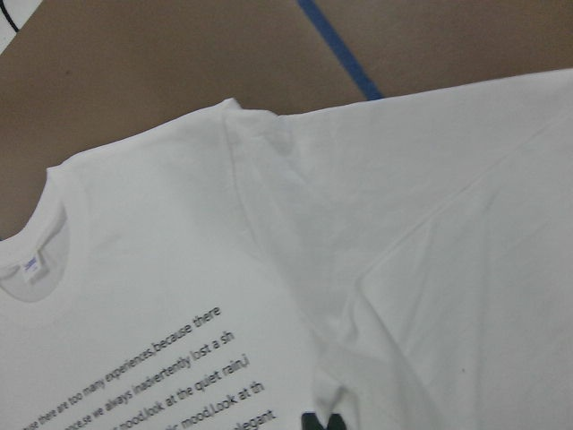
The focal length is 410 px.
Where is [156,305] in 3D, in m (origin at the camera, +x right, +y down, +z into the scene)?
(-0.115, 0.080, 0.363)

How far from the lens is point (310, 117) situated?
0.31 m

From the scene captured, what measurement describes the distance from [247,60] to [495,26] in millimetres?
175

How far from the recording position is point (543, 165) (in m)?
0.25

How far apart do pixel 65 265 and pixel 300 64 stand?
294mm

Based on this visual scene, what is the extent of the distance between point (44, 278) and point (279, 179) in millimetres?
275

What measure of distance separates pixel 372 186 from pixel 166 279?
0.630ft

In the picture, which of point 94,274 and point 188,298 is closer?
point 188,298

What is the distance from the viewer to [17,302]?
432mm

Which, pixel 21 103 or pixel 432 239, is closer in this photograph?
pixel 432 239

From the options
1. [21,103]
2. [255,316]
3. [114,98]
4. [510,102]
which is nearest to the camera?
[510,102]

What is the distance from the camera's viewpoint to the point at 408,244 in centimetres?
28.5

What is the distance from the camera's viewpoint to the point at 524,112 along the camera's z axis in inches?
10.11

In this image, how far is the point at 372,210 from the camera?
0.29 metres

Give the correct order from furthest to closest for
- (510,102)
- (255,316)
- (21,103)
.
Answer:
(21,103) → (255,316) → (510,102)

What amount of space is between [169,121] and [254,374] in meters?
0.22

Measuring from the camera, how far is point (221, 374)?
0.34 meters

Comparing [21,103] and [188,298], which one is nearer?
[188,298]

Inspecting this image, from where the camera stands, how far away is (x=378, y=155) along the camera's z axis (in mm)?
291

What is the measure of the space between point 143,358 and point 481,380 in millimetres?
275

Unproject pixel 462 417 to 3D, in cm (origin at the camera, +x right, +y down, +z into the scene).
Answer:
(11.3, 13.2, 26.8)

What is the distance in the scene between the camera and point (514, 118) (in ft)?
0.85

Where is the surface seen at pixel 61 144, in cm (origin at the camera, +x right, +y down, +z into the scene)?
(-22.1, -6.7, 40.4)
